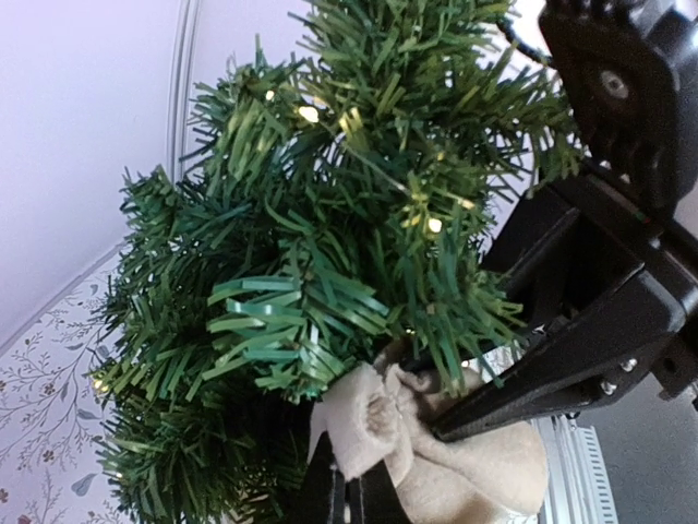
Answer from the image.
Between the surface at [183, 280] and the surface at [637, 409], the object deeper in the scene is the surface at [637, 409].
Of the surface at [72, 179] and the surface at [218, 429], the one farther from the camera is the surface at [72, 179].
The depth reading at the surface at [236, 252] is 11.0 centimeters.
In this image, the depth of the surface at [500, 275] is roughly 11.4 centimeters.
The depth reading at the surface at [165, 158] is 68.9 centimeters.
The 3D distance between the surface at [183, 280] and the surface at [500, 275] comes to 10.0 centimeters.
